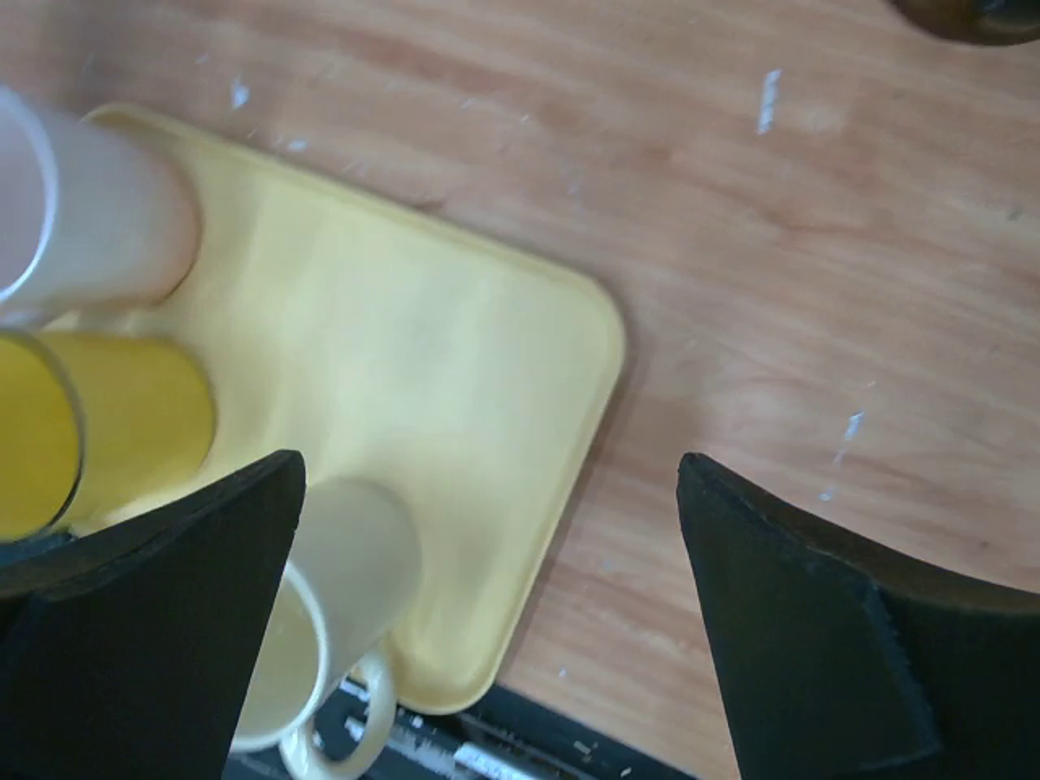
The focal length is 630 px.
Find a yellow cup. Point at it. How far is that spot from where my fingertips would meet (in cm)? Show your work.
Where the fingertips would meet: pixel (487, 469), depth ≈ 14.9 cm
Yellow cup: pixel (106, 415), depth ≈ 25.7 cm
Forward = object depth - fingertip depth = 25.7 - 14.9 = 10.8 cm
Right of the fingertips ≈ -16.2 cm
Down from the fingertips ≈ -0.7 cm
Total distance = sqrt(forward^2 + right^2 + down^2) = sqrt(10.8^2 + (-16.2)^2 + (-0.7)^2) = 19.5 cm
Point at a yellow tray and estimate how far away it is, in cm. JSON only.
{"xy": [431, 361], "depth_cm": 30.2}
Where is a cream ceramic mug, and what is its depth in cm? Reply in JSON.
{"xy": [355, 561], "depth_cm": 25.4}
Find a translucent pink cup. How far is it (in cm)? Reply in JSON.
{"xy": [99, 215], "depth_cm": 25.6}
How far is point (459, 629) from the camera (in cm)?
30.7
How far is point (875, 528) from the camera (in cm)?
26.9
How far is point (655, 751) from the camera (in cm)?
29.5
